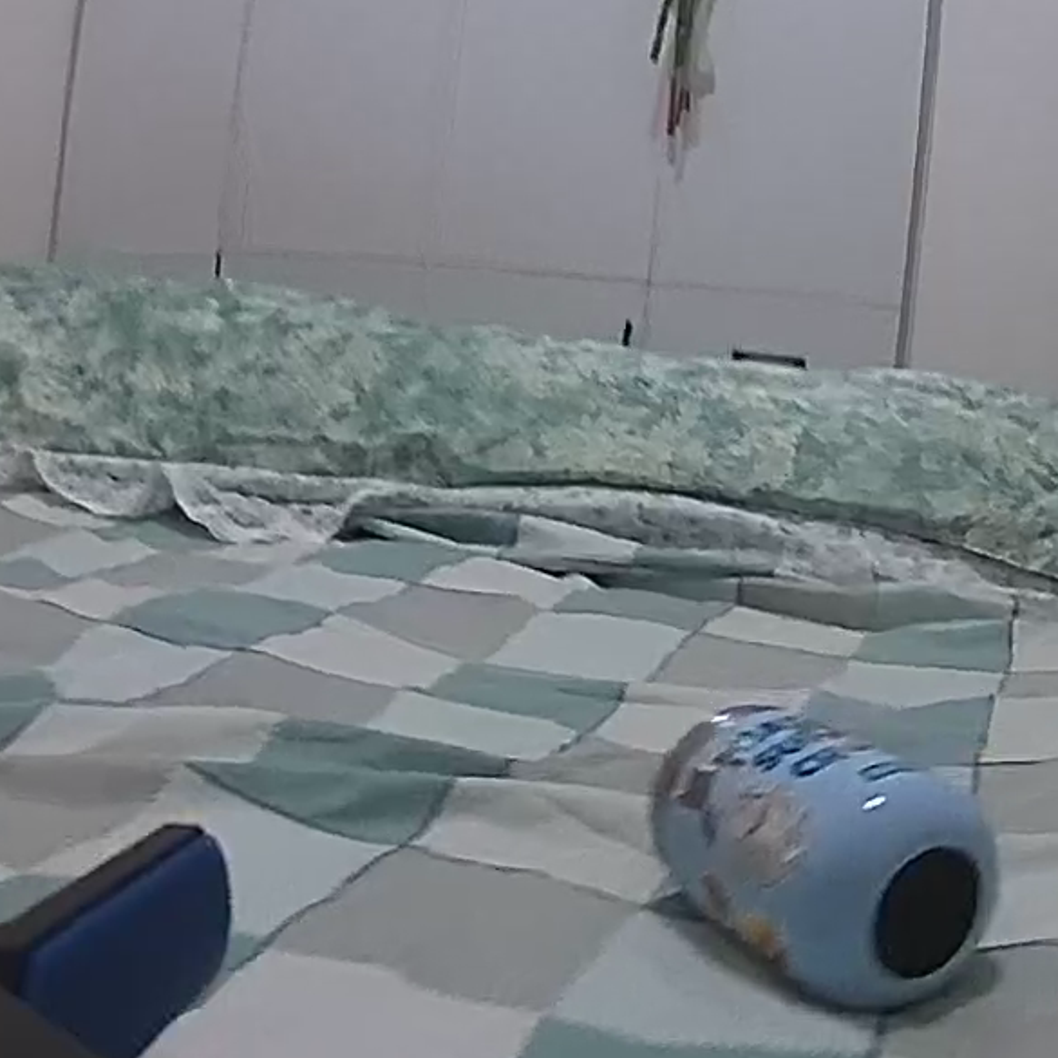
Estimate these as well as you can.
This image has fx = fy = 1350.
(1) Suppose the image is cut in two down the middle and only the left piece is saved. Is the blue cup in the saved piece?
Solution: No
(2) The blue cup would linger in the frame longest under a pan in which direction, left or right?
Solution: Right
